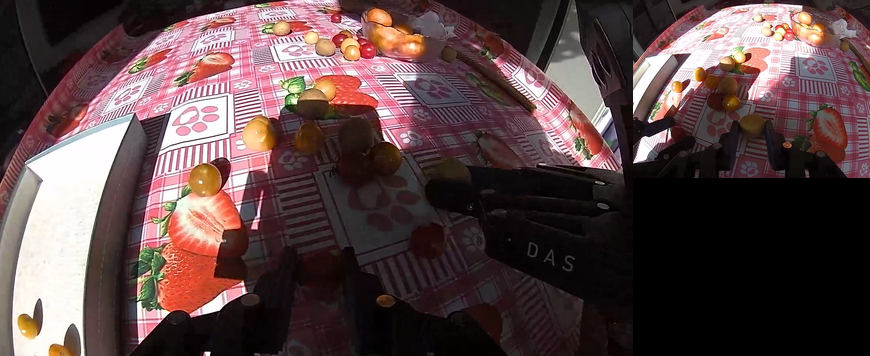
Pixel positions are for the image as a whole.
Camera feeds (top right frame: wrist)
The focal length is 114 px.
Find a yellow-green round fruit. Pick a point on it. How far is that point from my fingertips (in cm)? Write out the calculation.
Where the fingertips would meet: at (751, 127), depth ≈ 12.9 cm
Yellow-green round fruit: at (752, 126), depth ≈ 11.0 cm
Forward = object depth - fingertip depth = 11.0 - 12.9 = -1.9 cm
Right of the fingertips ≈ 0.0 cm
Down from the fingertips ≈ -0.7 cm
Straight-line distance = sqrt(forward^2 + right^2 + down^2) = sqrt((-1.9)^2 + 0.0^2 + (-0.7)^2) = 2.0 cm
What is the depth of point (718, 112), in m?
0.148
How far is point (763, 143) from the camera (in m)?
0.117
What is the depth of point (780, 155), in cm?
7.2
